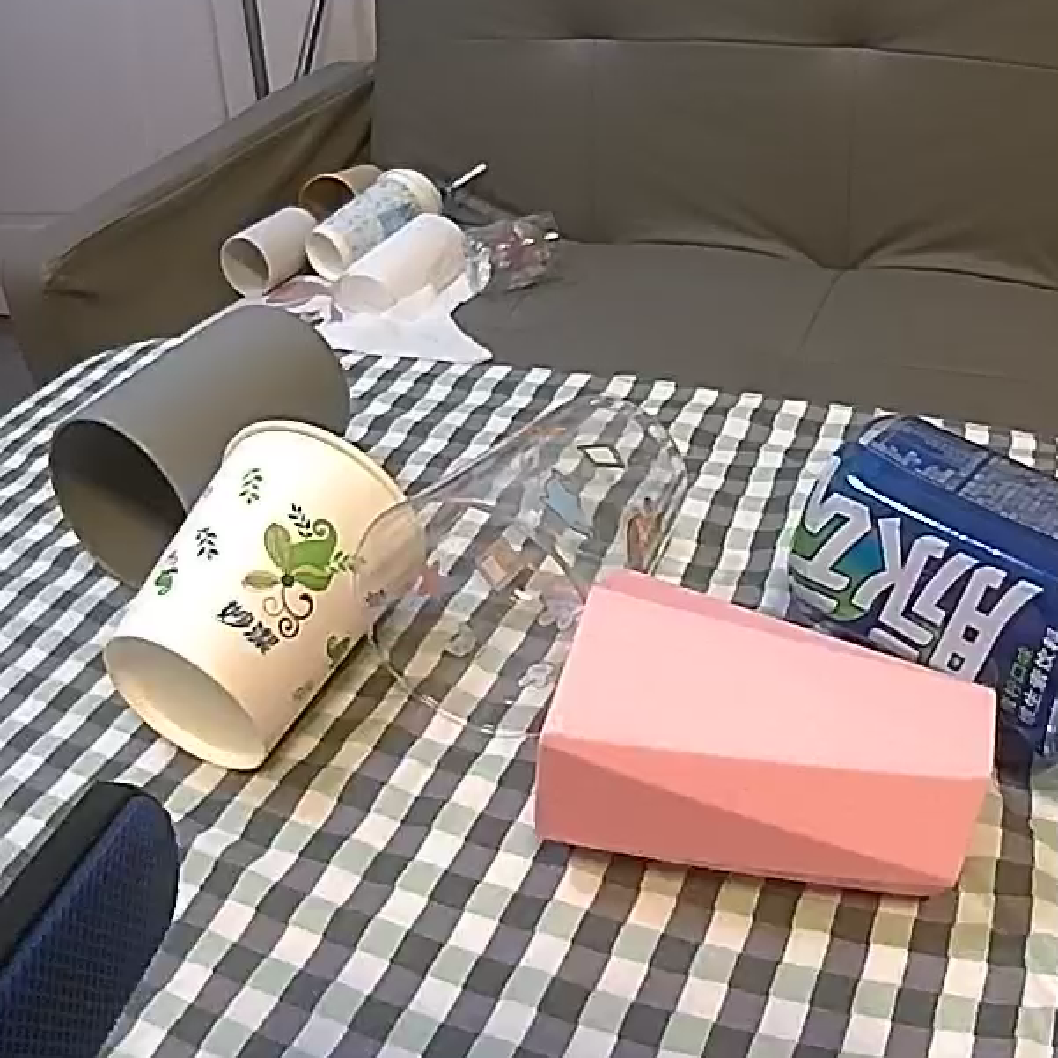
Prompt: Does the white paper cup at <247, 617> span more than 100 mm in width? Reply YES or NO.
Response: NO

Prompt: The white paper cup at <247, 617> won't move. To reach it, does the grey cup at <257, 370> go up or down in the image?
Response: down

